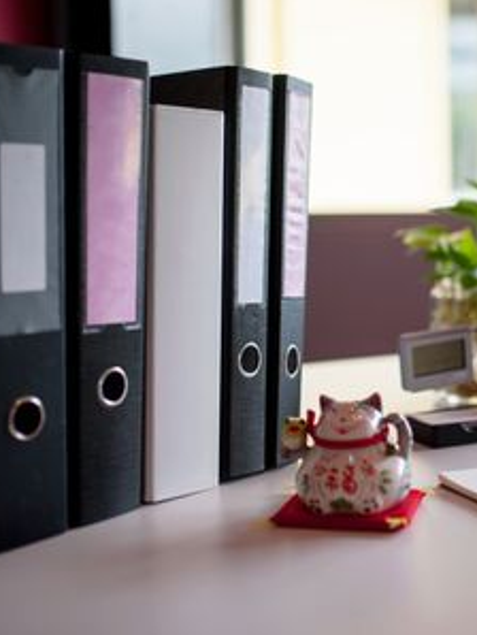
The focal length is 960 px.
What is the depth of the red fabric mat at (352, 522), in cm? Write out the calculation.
Opposite edges: (270, 518), (418, 511)
True size ≈ 12.5 cm
Apparent size = √((418 − 270)² + (518 − 511)²) = 148 px
Depth = focal length × true size ÷ apparent size = 960 × 12.5 ÷ 148 = 81.1 cm
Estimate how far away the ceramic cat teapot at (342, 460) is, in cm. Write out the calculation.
Opposite edges: (286, 450), (412, 450)
True size ≈ 10.9 cm
Apparent size = 412 − 286 = 126 px
Depth = focal length × true size ÷ apparent size = 960 × 10.9 ÷ 126 = 83.0 cm
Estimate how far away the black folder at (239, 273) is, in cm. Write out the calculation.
Opposite edges: (221, 65), (221, 481)
True size ≈ 39.8 cm
Apparent size = 481 − 65 = 416 px
Depth = focal length × true size ÷ apparent size = 960 × 39.8 ÷ 416 = 91.8 cm
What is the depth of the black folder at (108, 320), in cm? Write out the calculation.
Opposite edges: (108, 55), (108, 519)
True size ≈ 38.6 cm
Apparent size = 519 − 55 = 464 px
Depth = focal length × true size ÷ apparent size = 960 × 38.6 ÷ 464 = 79.9 cm
